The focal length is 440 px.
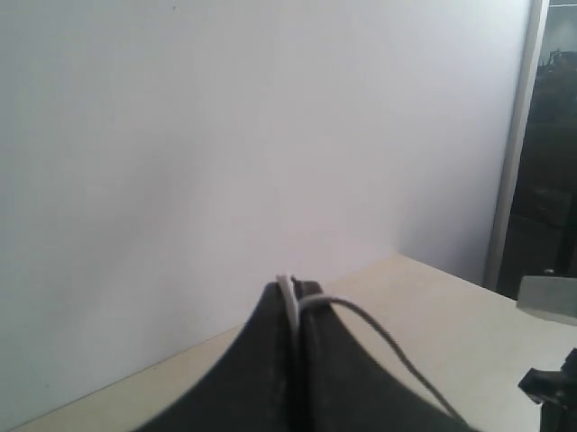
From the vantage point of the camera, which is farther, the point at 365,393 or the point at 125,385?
the point at 125,385

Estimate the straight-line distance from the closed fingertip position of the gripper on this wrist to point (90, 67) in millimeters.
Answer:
488

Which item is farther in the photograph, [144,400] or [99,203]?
[144,400]

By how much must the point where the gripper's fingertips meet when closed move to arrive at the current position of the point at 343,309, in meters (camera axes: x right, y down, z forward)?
(0.109, 0.190, 0.751)

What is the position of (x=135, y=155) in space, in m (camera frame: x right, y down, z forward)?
(-0.197, -0.053, 0.580)

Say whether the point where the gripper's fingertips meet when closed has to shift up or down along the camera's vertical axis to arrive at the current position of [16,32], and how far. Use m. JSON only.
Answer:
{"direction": "up", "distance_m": 0.199}

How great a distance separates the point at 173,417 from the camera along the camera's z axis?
0.06m

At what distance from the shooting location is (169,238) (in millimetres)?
650

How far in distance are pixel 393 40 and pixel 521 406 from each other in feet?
2.09

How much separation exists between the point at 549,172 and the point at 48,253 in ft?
7.81

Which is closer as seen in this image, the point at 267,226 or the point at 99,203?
the point at 99,203

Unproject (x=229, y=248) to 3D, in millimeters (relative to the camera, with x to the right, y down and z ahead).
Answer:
(-94, 87, 729)

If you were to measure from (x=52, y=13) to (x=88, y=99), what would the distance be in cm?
9.5

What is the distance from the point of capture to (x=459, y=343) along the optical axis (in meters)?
0.77

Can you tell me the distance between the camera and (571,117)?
6.920ft

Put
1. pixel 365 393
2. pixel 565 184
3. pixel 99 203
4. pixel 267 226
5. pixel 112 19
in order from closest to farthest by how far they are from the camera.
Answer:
pixel 365 393 < pixel 112 19 < pixel 99 203 < pixel 267 226 < pixel 565 184

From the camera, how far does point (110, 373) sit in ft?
2.15

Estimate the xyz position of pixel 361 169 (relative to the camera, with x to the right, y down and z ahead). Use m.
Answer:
(0.149, -0.053, 0.889)

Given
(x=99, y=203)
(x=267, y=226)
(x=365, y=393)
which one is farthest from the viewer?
(x=267, y=226)

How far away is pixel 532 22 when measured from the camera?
1.14m

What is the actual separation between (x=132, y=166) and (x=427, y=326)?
58.4 centimetres

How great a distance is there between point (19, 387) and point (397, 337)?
0.57 m

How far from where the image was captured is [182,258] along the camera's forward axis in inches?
26.60

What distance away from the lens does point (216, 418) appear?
61mm

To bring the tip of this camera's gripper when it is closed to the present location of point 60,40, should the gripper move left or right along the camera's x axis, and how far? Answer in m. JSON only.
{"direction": "left", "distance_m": 0.246}

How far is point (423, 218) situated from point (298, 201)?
1.451 ft

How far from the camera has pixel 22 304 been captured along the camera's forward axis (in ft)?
1.79
